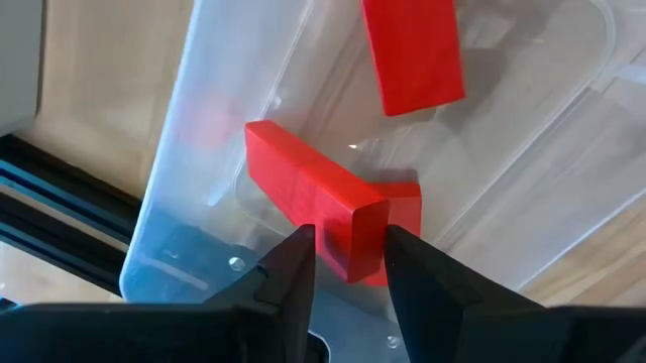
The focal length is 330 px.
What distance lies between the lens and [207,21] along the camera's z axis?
0.15 meters

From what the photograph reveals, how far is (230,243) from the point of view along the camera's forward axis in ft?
0.68

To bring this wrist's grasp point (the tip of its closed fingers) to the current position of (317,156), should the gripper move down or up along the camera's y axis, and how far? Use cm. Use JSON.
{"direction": "up", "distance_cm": 2.9}

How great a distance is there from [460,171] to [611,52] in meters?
0.07

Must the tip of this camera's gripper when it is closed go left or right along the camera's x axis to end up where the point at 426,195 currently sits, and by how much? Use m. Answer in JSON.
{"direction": "right", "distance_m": 0.042}

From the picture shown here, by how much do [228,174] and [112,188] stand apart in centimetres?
8.0

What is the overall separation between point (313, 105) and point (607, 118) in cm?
12.9

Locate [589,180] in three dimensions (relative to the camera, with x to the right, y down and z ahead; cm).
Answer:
(12.5, -0.2, 15.3)

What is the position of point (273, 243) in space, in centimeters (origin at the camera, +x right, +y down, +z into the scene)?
(-3.2, 3.7, 20.3)

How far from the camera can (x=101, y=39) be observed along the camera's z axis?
158 millimetres

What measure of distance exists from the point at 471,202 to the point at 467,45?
3.01 inches

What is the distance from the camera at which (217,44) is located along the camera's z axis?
151 millimetres

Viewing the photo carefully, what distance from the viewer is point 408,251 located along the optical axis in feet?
0.28

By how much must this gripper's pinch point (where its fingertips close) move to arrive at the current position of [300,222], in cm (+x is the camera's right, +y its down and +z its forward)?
(-1.9, -0.5, 1.0)

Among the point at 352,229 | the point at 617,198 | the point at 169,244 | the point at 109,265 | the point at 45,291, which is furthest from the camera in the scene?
the point at 45,291

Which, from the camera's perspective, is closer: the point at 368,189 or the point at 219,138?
the point at 368,189

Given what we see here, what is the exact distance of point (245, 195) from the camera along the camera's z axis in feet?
0.62

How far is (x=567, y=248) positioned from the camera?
17.1 centimetres

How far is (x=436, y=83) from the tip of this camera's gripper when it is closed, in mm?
62

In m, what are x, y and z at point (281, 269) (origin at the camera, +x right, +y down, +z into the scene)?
(-0.010, 0.019, 0.072)

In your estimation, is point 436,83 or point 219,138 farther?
point 219,138

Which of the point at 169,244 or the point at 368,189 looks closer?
the point at 368,189

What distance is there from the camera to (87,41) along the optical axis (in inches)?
6.29

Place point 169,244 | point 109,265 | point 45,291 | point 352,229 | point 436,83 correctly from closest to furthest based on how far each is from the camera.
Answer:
point 352,229 < point 436,83 < point 169,244 < point 109,265 < point 45,291

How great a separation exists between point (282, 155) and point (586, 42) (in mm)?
128

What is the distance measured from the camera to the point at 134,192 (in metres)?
0.20
